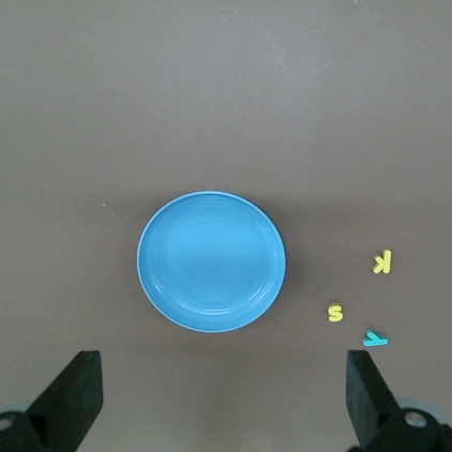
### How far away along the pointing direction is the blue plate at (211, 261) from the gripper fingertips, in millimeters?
406mm

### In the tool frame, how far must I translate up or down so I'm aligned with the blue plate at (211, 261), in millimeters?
down 55mm

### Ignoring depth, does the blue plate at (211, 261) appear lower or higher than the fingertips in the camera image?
higher

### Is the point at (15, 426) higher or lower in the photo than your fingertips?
lower

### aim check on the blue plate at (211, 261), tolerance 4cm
no

